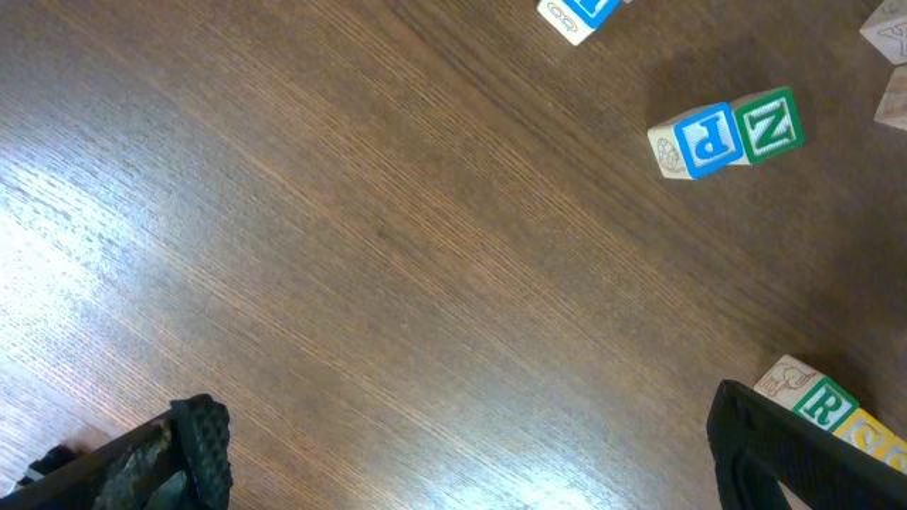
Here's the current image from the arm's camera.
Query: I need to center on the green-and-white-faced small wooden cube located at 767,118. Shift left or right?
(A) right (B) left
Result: (A)
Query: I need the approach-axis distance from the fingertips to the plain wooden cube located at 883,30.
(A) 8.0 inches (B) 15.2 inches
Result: (A)
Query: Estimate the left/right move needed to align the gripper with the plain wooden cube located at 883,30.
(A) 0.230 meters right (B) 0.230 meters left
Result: (A)
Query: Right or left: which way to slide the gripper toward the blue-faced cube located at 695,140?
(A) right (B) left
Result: (A)
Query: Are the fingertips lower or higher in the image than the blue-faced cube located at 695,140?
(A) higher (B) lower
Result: (B)
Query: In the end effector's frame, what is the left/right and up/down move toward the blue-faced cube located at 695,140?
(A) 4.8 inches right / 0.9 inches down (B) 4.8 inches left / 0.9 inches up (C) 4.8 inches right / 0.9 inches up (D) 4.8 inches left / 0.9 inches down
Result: (C)
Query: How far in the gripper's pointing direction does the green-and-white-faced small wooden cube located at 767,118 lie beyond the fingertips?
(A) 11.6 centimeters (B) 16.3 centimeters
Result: (B)
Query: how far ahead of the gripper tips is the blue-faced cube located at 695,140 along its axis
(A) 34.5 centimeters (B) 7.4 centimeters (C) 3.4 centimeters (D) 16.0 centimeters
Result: (D)
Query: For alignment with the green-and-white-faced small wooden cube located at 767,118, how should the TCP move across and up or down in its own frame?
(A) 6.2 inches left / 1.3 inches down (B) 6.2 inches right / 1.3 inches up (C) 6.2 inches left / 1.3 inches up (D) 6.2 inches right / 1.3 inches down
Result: (B)
